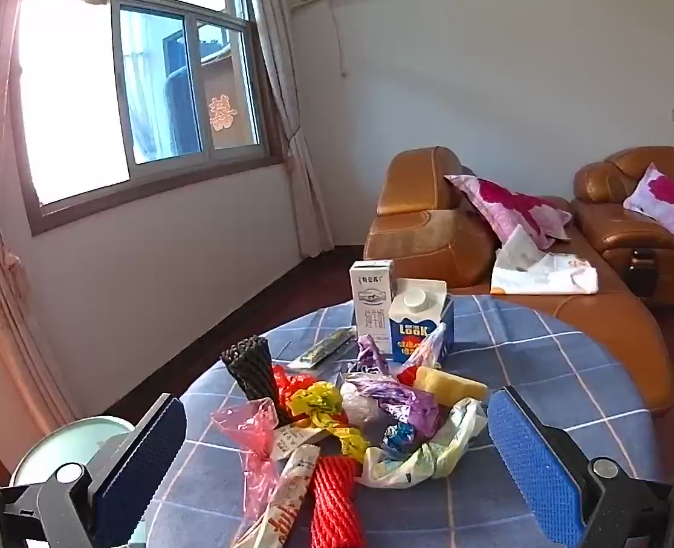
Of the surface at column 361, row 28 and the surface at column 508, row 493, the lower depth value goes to the surface at column 508, row 493.
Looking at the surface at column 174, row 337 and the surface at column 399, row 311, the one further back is the surface at column 174, row 337.
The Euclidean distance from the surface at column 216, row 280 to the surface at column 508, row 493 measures 6.2 ft.
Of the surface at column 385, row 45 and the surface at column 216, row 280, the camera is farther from the surface at column 385, row 45.
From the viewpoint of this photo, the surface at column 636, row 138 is 6.2 ft away.
